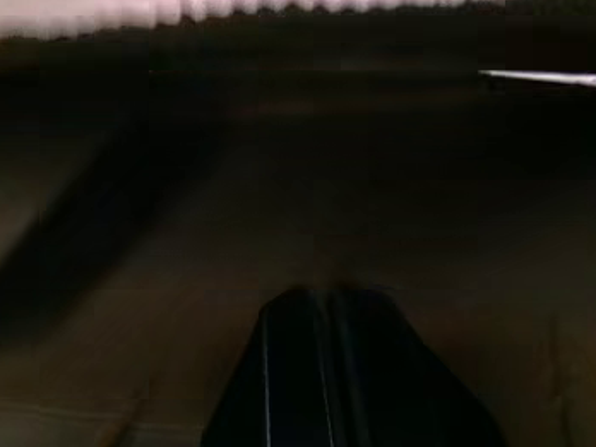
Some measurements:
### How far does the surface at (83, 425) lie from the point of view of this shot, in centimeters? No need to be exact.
Somewhere near 10 centimeters.

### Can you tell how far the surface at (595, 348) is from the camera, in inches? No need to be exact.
It's roughly 4 inches from the lens.

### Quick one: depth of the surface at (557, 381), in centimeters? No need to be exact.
Roughly 10 centimeters from the viewpoint.

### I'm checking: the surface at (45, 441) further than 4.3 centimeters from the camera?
Yes.

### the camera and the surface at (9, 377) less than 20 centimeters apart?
Yes.

